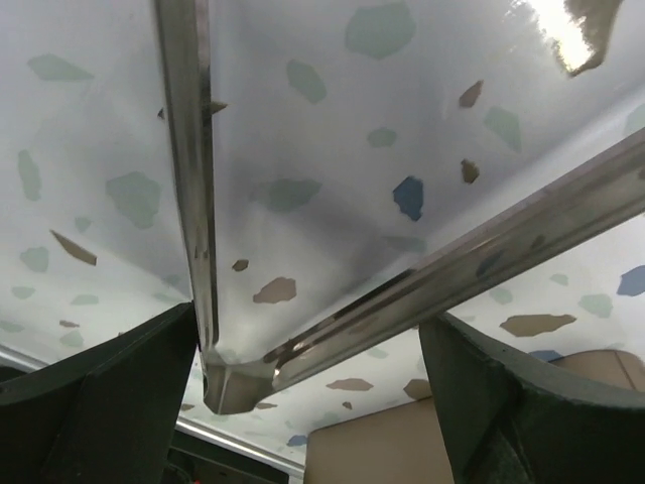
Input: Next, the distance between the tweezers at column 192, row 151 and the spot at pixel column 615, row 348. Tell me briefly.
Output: 0.18 m
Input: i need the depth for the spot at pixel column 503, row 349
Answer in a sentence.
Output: The spot at pixel column 503, row 349 sits about 0.10 m away.
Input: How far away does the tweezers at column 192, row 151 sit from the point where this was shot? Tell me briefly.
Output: Somewhere near 0.11 m.
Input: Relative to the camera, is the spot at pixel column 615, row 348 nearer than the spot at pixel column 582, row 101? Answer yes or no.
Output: no
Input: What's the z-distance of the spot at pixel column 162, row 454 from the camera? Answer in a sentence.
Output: The depth is 0.12 m.
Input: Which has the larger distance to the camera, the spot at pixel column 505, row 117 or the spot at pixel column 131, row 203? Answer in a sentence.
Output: The spot at pixel column 131, row 203 is the more distant one.
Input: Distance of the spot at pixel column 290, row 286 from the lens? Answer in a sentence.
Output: It's about 0.15 m away.
